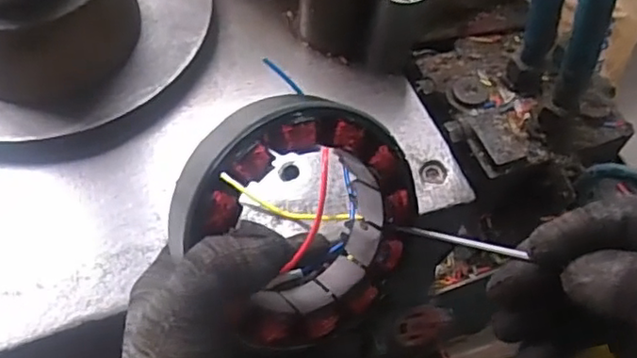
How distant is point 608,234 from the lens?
25.1 cm

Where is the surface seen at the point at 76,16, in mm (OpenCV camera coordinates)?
(-158, -105, 406)

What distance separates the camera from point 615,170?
512mm

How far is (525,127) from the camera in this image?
589mm

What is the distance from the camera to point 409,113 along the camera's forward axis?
483 mm

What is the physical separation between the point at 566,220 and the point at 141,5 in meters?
0.379

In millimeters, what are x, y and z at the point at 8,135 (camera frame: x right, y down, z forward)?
(-218, -30, 430)

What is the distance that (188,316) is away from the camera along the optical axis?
0.753 ft

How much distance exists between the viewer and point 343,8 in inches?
19.04

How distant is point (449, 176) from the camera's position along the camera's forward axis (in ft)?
1.491

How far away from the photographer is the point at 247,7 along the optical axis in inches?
21.35

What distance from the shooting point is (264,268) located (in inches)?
9.88

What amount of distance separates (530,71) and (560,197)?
0.391 feet

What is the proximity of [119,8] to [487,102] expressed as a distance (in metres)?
0.344

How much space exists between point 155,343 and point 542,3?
455mm

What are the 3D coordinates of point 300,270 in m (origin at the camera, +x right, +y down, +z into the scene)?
(-0.010, 0.050, 0.328)

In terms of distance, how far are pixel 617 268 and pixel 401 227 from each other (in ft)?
0.322
